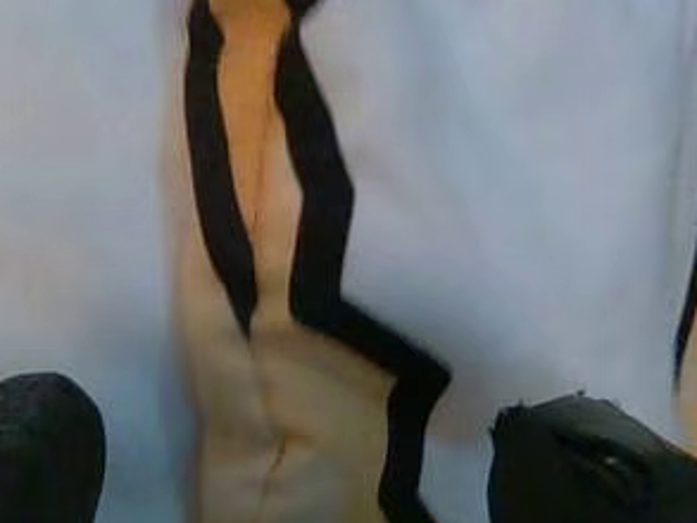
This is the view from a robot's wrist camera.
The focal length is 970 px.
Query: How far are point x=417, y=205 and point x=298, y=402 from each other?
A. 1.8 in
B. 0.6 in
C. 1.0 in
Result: C
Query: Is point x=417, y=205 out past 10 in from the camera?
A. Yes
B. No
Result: B
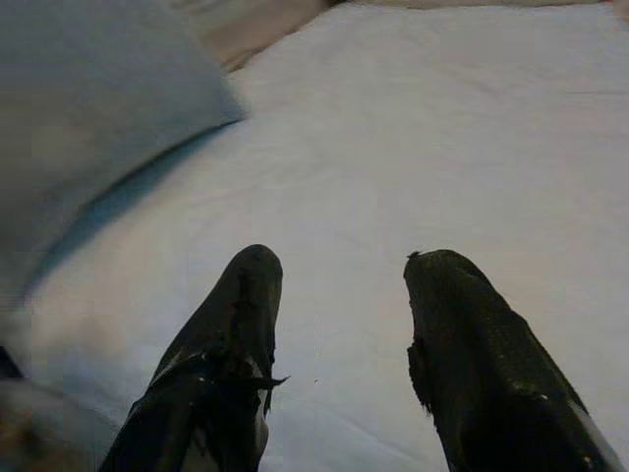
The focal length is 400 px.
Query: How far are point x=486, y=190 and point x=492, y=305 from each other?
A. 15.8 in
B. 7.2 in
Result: A
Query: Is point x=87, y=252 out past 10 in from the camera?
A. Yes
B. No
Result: A
